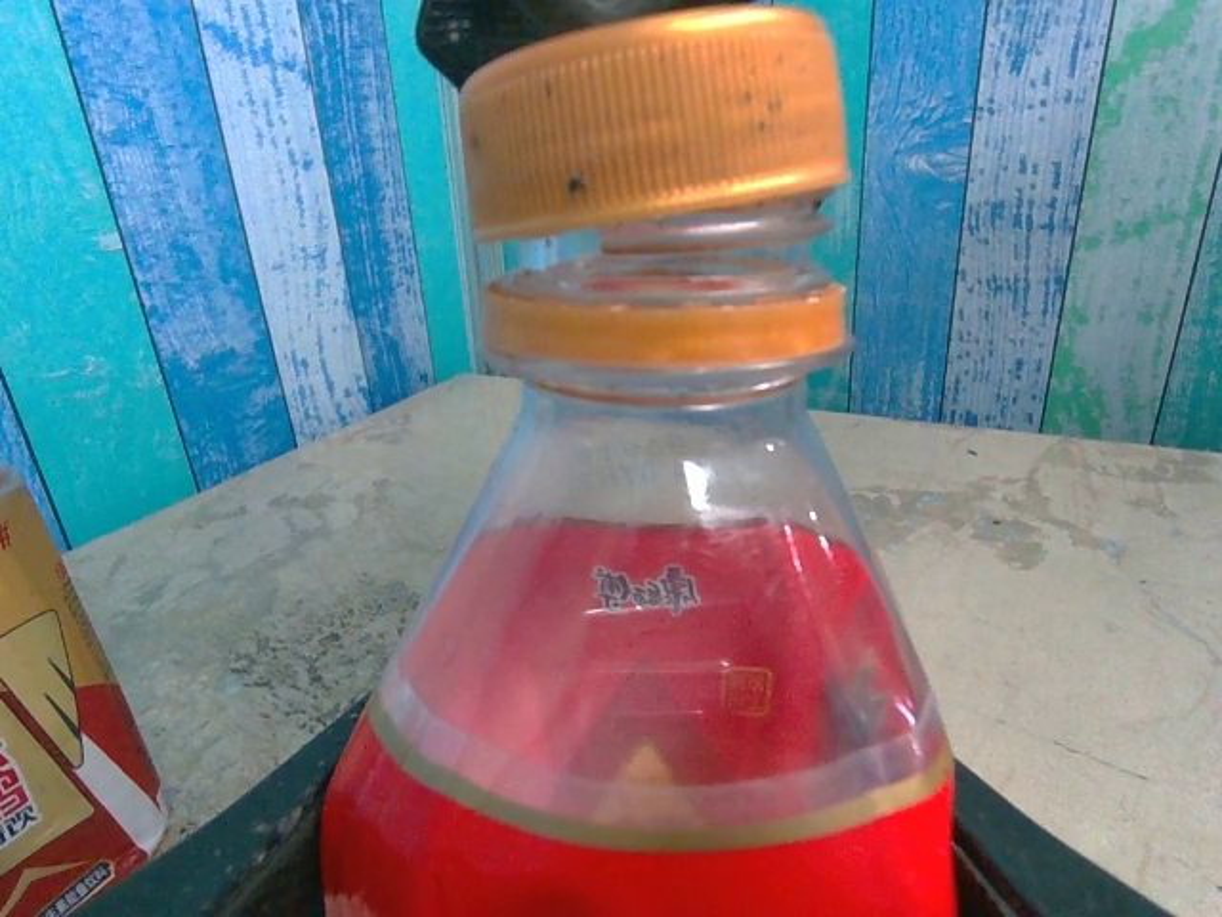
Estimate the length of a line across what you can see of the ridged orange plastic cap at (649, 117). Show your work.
Physical span ≈ 3.8 cm
Opposite edges: (464, 147), (839, 88)
Apparent span = sqrt((839 - 464)^2 + (147 - 88)^2) = 380 px
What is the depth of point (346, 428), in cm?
65.7
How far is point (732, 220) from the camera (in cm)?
7.2
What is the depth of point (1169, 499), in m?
0.468
